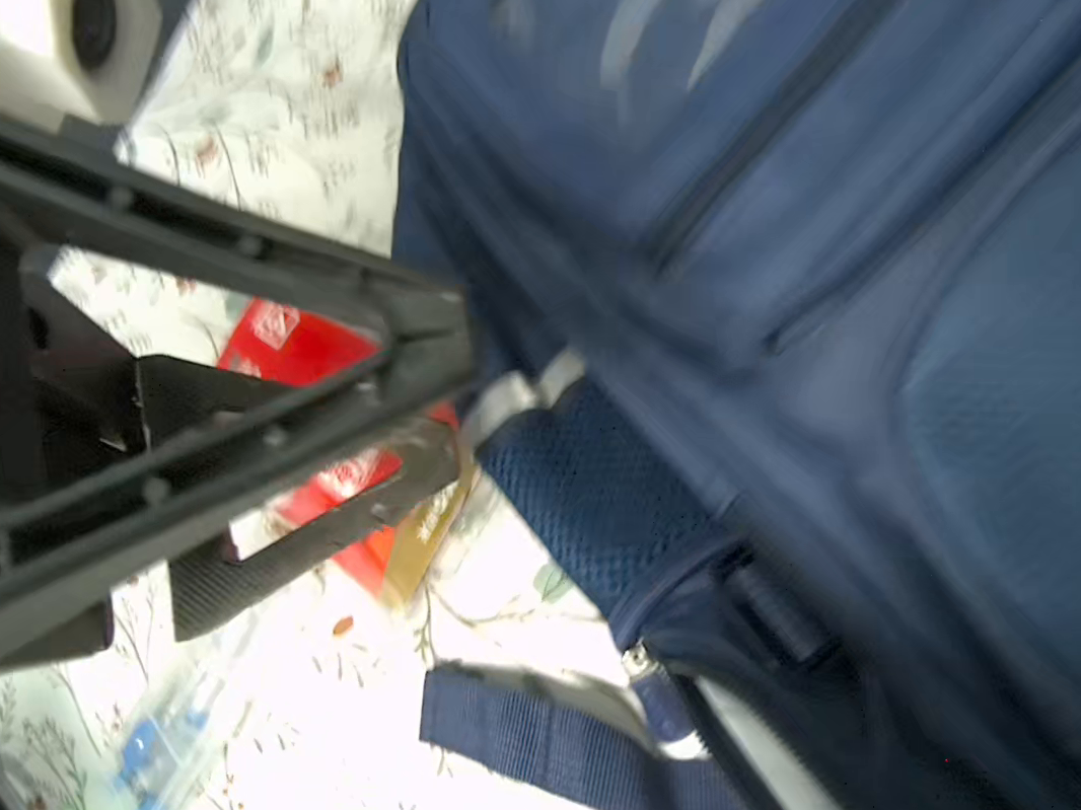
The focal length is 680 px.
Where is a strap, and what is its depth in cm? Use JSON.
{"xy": [547, 745], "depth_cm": 21.8}
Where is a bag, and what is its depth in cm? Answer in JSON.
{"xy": [1047, 230], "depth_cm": 12.1}
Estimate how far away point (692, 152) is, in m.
0.16
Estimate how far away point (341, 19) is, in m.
0.37
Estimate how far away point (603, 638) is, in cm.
22.5
